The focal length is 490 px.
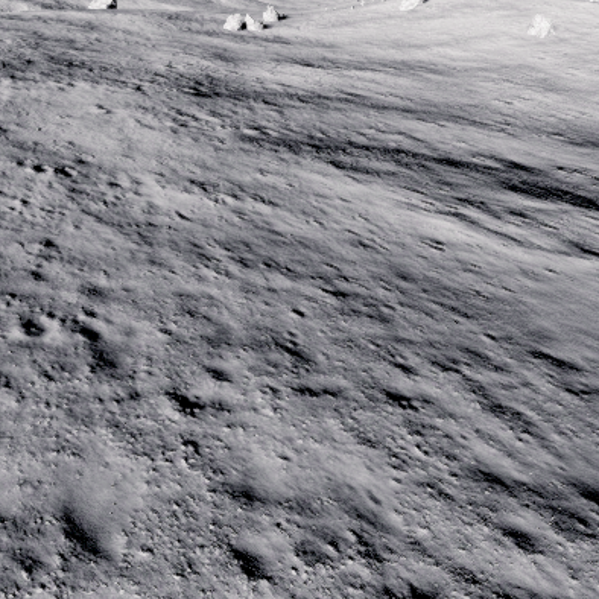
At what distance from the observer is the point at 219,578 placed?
592cm

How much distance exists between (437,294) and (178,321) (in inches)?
287

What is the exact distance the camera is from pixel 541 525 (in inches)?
304

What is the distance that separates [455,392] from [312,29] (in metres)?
88.1

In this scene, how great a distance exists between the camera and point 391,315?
12.8 meters

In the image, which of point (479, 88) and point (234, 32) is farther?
point (234, 32)

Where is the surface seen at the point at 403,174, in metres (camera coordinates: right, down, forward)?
(4.69, -5.70, 24.80)

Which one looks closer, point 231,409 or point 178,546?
point 178,546

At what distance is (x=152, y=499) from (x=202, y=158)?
61.3 ft

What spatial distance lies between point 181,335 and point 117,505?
458 centimetres

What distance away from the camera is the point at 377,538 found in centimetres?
693

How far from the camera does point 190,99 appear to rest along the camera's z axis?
34999 mm

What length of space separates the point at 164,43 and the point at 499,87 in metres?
39.2

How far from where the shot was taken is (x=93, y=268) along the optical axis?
41.3 ft

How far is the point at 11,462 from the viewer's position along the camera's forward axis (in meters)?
6.85

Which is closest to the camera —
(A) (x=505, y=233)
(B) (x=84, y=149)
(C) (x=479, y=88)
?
(A) (x=505, y=233)

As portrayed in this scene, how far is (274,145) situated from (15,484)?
22.9m

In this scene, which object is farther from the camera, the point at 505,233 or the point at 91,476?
the point at 505,233

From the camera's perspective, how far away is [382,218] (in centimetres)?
1904

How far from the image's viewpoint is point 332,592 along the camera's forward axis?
19.9ft

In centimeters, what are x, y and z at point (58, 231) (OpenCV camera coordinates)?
(-729, -200, 1419)

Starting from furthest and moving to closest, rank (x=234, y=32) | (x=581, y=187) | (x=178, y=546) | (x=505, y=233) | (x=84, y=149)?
(x=234, y=32)
(x=581, y=187)
(x=84, y=149)
(x=505, y=233)
(x=178, y=546)

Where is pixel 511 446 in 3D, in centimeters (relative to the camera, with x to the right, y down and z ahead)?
(382, 275, 921)
